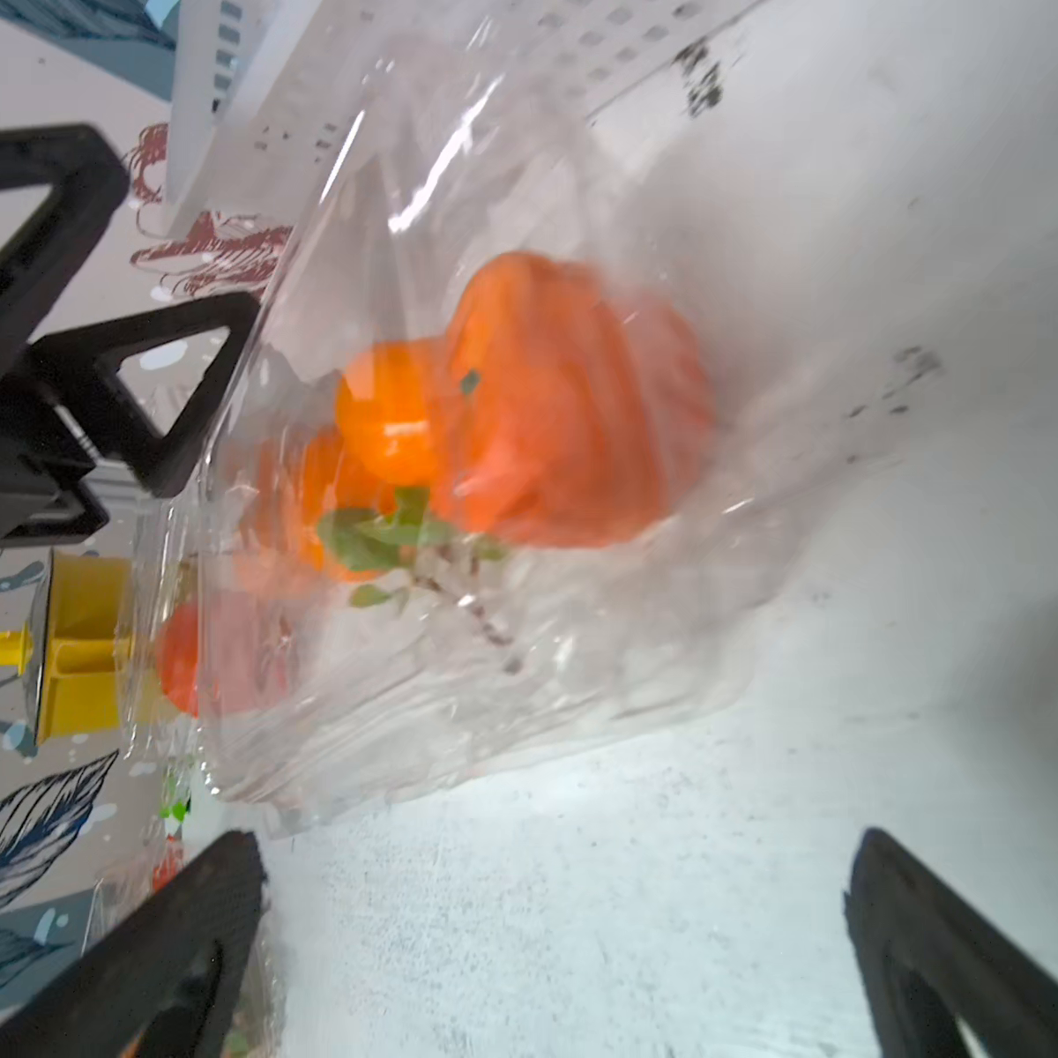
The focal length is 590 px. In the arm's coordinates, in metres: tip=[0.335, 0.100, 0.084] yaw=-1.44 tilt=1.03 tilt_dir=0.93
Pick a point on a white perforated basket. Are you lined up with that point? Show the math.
White perforated basket: at (289, 56)
Going straight down, the gripper lands at: (786, 790)
Error right in the image ≈ -0.100 m
Error up in the image ≈ 0.200 m
Image right, in the arm's axes = (cos(yaw), sin(yaw)) = (cos(-1.44), sin(-1.44)) = (0.130, -0.991)
Image up, in the arm's axes = (-sin(yaw), cos(yaw)) = (0.991, 0.130)
Move = error right × image right + error up × image up = -0.100 × (0.130, -0.991) + 0.200 × (0.991, 0.130) = (0.185, 0.125) m
New position = tip + move = (0.335, 0.100) + (0.185, 0.125) = (0.520, 0.225) m
Length of the move = √(0.185² + 0.125²) = 0.223 m
Lined up (within 0.02 m)? 0.223 ≥ 0.02, so no
